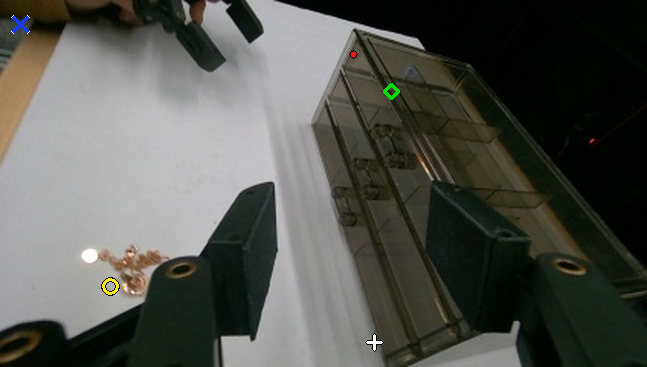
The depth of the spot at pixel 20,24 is 30.3 centimeters.
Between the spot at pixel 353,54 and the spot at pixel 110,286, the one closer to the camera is the spot at pixel 110,286.
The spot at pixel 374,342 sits 21.7 centimeters from the camera.
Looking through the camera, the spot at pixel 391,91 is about 22.6 centimeters away.
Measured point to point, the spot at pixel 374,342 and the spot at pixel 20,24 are 40.9 centimeters apart.
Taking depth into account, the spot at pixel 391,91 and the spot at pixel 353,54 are 6.6 centimeters apart.
